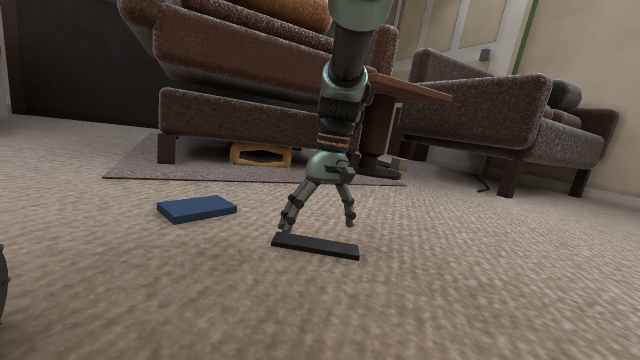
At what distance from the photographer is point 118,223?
20.03 inches

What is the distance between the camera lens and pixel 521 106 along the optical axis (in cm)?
133.6

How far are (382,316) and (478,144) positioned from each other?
5.262 ft

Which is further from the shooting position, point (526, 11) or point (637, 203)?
point (526, 11)

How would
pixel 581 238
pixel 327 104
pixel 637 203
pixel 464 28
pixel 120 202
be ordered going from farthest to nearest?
pixel 464 28, pixel 637 203, pixel 581 238, pixel 120 202, pixel 327 104

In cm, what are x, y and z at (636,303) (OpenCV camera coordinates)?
(63.7, 24.9, 51.2)

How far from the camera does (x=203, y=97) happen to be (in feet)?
3.32

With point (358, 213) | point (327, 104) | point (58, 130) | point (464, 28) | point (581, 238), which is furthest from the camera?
point (464, 28)

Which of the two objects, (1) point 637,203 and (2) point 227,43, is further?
(1) point 637,203

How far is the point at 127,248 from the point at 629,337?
829mm

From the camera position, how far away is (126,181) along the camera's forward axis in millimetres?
759

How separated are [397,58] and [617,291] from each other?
3529mm

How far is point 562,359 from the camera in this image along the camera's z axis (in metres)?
0.34

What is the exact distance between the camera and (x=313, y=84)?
1.17 metres

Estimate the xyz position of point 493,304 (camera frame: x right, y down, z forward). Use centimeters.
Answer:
(29.6, 21.3, 43.4)

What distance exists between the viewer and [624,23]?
6.053 feet

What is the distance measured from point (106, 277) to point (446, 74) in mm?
2419

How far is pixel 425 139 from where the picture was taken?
1.97 meters

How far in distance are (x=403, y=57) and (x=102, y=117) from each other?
131.82 inches

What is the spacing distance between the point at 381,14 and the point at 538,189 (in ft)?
8.34

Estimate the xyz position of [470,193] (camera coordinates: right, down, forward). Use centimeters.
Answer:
(85.3, 7.7, 144.1)

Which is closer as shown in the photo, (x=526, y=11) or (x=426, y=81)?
(x=426, y=81)

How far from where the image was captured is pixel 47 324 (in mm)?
274
